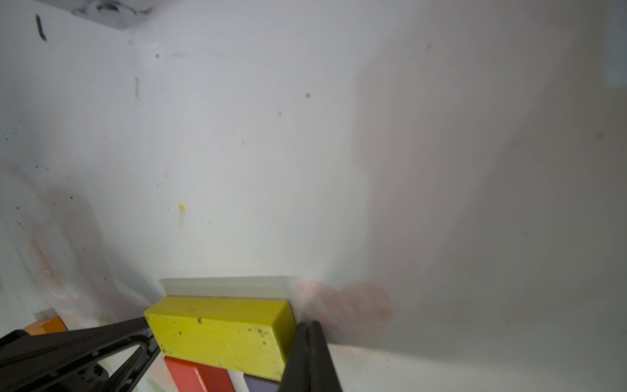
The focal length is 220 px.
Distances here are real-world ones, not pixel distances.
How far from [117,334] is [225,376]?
0.067 m

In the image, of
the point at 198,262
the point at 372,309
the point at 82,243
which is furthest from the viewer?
the point at 82,243

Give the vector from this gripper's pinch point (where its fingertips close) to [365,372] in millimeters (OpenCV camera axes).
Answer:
(24, 18, 0)

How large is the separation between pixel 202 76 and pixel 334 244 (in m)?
0.074

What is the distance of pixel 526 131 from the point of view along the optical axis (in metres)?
0.050

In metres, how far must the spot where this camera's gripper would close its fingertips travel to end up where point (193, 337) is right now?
0.062

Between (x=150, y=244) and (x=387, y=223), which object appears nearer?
(x=387, y=223)

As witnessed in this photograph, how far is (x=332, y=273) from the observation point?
8.6 centimetres

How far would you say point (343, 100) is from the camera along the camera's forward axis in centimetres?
6.3

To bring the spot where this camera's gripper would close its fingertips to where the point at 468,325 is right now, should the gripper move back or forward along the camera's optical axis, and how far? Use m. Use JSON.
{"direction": "back", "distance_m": 0.024}

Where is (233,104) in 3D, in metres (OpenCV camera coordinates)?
(-0.026, -0.032, 0.077)

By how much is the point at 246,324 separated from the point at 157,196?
75mm

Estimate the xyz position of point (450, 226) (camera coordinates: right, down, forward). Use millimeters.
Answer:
(41, 7, 63)

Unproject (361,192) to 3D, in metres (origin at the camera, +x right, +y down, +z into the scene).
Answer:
(0.017, -0.003, 0.070)

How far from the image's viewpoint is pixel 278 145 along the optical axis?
7.6cm

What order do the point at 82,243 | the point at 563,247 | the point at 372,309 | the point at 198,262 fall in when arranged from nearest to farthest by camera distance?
the point at 563,247 → the point at 372,309 → the point at 198,262 → the point at 82,243

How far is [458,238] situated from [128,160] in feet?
0.486

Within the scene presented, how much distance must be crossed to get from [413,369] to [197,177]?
115 mm

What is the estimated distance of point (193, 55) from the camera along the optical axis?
0.257ft

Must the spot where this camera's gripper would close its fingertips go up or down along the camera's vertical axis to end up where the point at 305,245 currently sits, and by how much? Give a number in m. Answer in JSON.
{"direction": "up", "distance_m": 0.035}

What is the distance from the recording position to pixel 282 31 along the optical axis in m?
0.063

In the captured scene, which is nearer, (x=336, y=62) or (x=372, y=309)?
(x=336, y=62)

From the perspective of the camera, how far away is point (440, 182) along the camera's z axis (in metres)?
0.060

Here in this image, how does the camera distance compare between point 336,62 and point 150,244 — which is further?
point 150,244

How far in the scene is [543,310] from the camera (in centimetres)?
6.1

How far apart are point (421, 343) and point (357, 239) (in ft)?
0.145

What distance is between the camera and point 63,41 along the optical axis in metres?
0.111
